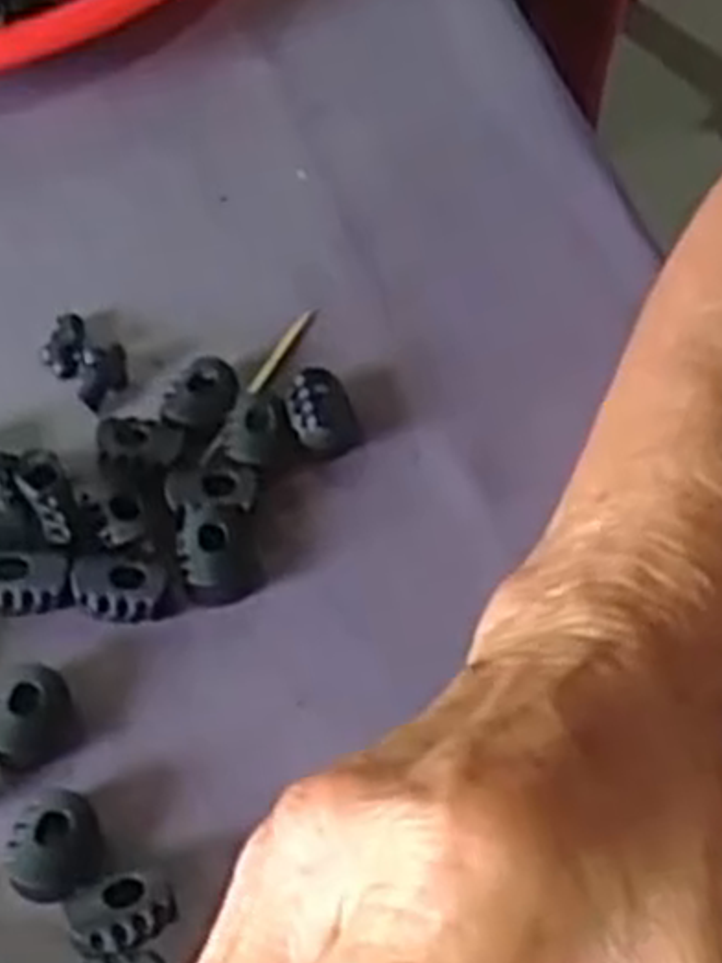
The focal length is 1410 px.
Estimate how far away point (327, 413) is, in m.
0.34
